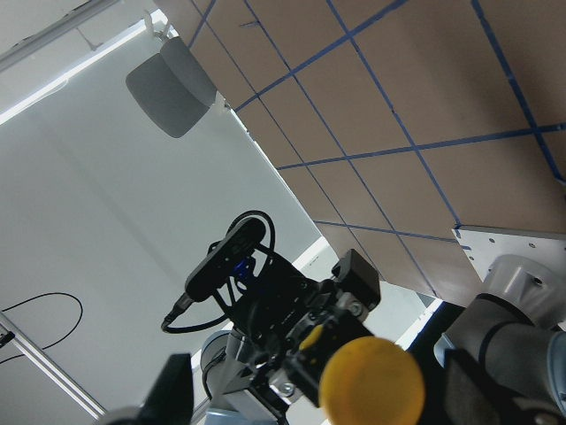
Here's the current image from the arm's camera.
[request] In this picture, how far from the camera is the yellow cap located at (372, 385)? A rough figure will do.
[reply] 7 in
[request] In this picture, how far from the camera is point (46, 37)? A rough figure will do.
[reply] 45 in
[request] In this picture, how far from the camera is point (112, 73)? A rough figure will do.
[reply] 89 in
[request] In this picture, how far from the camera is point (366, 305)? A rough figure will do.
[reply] 11 in
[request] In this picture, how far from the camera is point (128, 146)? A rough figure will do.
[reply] 91 in
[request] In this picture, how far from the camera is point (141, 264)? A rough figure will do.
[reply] 95 in
